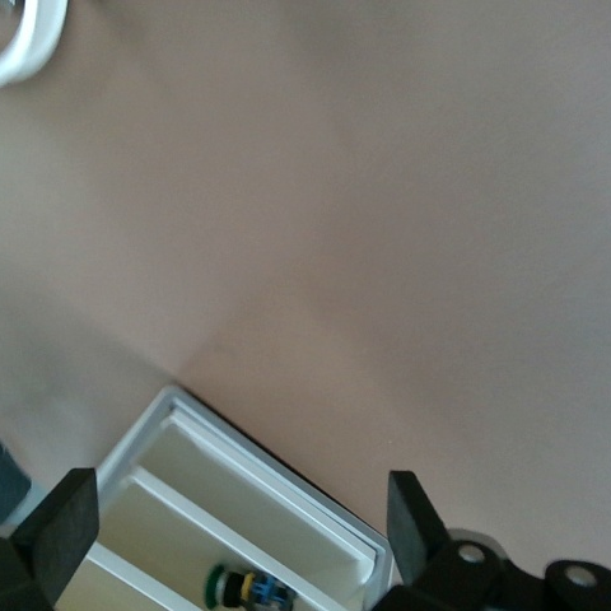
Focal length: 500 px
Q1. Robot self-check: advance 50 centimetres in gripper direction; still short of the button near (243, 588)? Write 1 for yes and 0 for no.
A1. 0

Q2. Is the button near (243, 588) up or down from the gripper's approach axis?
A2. down

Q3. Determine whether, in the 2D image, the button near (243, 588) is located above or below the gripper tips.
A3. below

